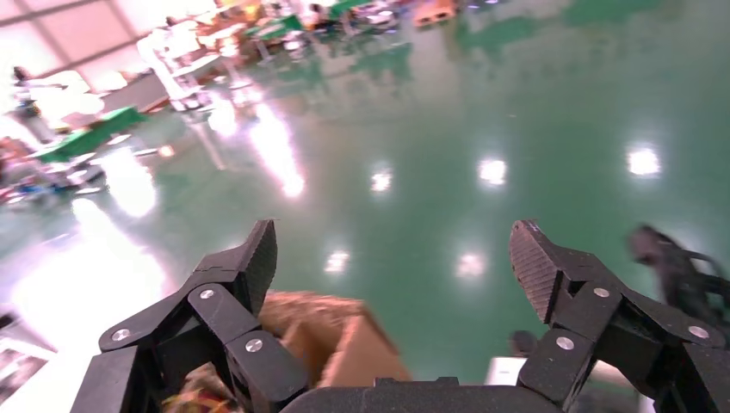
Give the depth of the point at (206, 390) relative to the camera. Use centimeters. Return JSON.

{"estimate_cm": 39.2}

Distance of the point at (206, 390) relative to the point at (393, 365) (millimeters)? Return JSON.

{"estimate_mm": 201}

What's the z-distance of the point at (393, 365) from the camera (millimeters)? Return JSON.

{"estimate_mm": 418}

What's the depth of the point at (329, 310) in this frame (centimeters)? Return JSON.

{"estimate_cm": 40.8}

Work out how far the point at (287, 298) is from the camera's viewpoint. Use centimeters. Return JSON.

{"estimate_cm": 44.4}

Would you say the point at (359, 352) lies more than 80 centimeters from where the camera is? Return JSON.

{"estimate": false}

